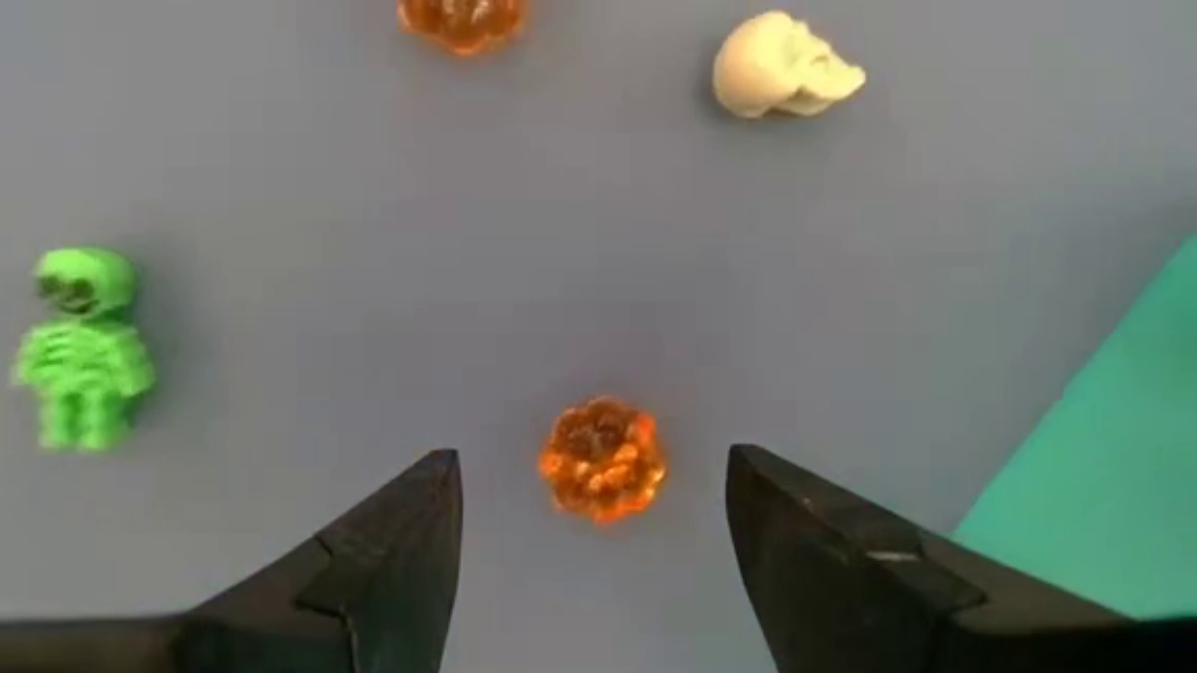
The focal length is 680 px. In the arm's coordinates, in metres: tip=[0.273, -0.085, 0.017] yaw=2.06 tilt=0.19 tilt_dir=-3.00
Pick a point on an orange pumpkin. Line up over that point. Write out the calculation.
Orange pumpkin: at (603, 459)
Going straight down, the gripper lands at: (575, 452)
Gap right in the picture ≈ 0.006 m
Gap up in the picture ≈ -0.002 m
Picture right, in the arm's axes = (cos(yaw), sin(yaw)) = (cos(2.06), sin(2.06)) = (-0.470, 0.883)
Picture up, in the arm's axes = (-sin(yaw), cos(yaw)) = (-0.883, -0.470)
Move = gap right * picture right + gap up * picture up = 0.006 * (-0.470, 0.883) + (-0.002) * (-0.883, -0.470) = (-0.001, 0.006) m
Target = tip + move = (0.273, -0.085) + (-0.001, 0.006) = (0.272, -0.079) m
Distance to move = sqrt((-0.001)^2 + 0.006^2) = 0.006 m
Lined up before moving (within 0.02 m)? 0.006 < 0.02, so yes
